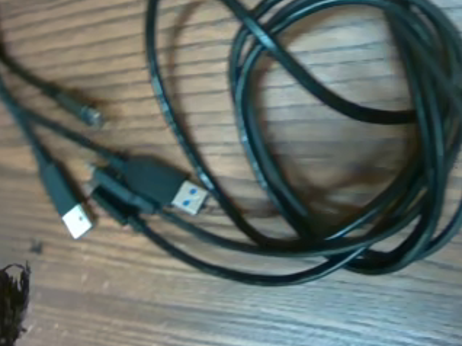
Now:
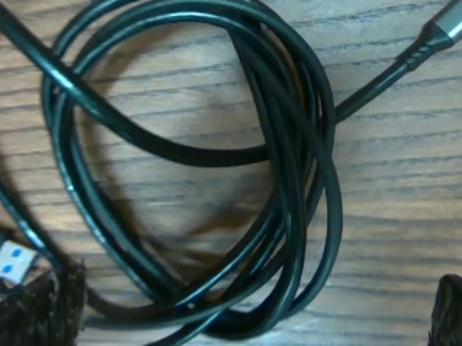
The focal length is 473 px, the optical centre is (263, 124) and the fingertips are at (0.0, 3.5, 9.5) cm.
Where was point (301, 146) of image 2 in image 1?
[443, 111]
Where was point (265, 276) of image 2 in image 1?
[404, 221]
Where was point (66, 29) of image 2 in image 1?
[256, 9]
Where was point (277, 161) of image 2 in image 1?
[421, 123]
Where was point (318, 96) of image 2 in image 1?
[461, 71]
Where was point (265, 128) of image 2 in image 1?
[411, 95]
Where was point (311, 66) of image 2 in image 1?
[456, 44]
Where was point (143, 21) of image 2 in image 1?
[318, 3]
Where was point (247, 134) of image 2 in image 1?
[389, 103]
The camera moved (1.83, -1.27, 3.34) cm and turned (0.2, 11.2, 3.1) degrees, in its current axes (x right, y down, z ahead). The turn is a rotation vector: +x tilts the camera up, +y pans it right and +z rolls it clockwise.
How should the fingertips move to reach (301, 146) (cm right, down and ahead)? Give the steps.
Match in image 1: (443, 111)
Lens distortion: small
Without the rotation = (443, 111) rotated by (-0.2, -11.2, -3.1) degrees = (342, 106)
Shift in x = 342 − 301 = 41 px
Pixels from centre = 342 − 263 = 79 px
Depth = (focal length × move right − pixels from centre × move ahead) ÷ shift = (473 × 1.83 − 79 × 3.34) ÷ 41 = (865.59 − 263.86) ÷ 41 = 601.73 ÷ 41 = 14.7 cm
Right of the camera = (x − centre x) × depth ÷ focal length = (301 − 263) × 14.7 ÷ 473 = 1.2 cm
Down from the camera = (y − centre y) × depth ÷ focal length = (146 − 124) × 14.7 ÷ 473 = 0.7 cm
Offset = (right, down, depth) − fingertips = (1.2, 0.7, 14.7) − (0.0, 3.5, 9.5) = (1.2, -2.8, 5.2) cm
Between the fingers? no
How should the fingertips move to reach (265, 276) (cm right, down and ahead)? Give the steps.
Match in image 1: (404, 221)
Lens distortion: small
Without the rotation = (404, 221) rotated by (-0.2, -11.2, -3.1) degrees = (313, 214)
Shift in y = 214 − 276 = -62 px
Pixels from centre = 214 − 124 = 90 px
Depth = (focal length × move down − pixels from centre × move ahead) ÷ shift = (473 × (-1.27) − 90 × 3.34) ÷ (-62) = (-600.71 − 300.6) ÷ (-62) = -901.31 ÷ (-62) = 14.5 cm
Right of the camera = (x − centre x) × depth ÷ focal length = (265 − 263) × 14.5 ÷ 473 = 0.1 cm
Down from the camera = (y − centre y) × depth ÷ focal length = (276 − 124) × 14.5 ÷ 473 = 4.7 cm
Offset = (right, down, depth) − fingertips = (0.1, 4.7, 14.5) − (0.0, 3.5, 9.5) = (0.1, 1.2, 5.0) cm
Between the fingers? no
